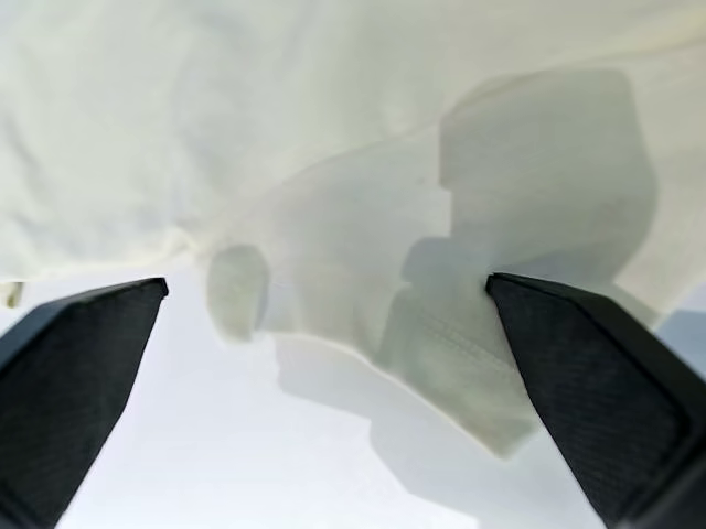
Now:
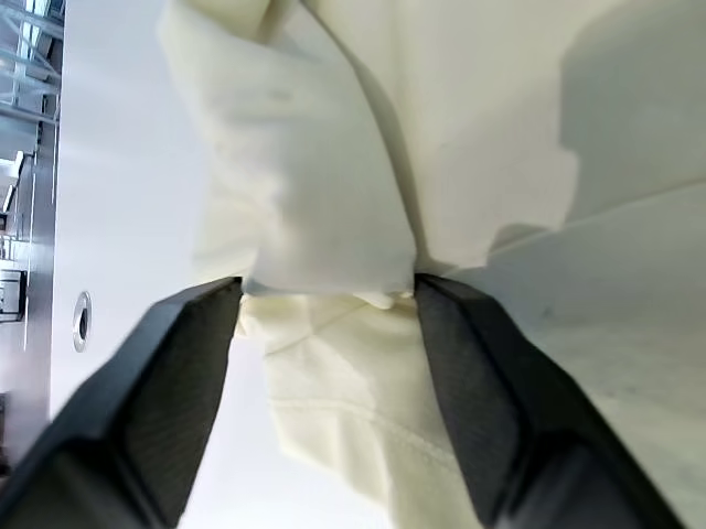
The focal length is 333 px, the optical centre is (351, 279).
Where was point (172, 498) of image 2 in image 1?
on the gripper
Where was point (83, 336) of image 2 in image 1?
out of view
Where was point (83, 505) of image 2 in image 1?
on the gripper
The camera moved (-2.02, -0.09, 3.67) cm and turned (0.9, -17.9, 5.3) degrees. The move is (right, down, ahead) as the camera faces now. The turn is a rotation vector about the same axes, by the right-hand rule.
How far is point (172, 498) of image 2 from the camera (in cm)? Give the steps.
In image 1: it moves with the camera, so can't triangulate
Depth ≈ 6.4 cm
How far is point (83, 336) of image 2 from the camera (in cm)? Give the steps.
In image 1: out of view, so can't triangulate
Depth ≈ 34.8 cm
